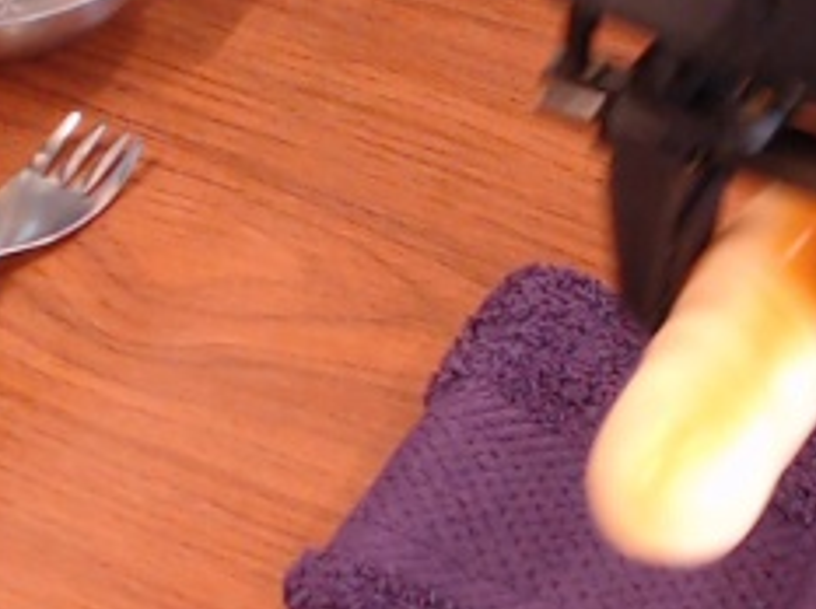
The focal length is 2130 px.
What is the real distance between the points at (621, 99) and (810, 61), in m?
0.037
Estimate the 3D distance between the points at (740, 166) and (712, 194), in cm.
2.6
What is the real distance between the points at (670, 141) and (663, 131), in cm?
0.2
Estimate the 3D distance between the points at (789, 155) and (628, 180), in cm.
2.9
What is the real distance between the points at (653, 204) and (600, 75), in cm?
2.5
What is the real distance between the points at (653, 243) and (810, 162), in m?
0.034
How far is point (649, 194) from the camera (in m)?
0.382
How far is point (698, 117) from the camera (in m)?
0.377
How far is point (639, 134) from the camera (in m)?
0.375
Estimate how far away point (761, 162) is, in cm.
37.7
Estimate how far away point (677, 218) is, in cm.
39.0
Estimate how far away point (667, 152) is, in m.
0.374
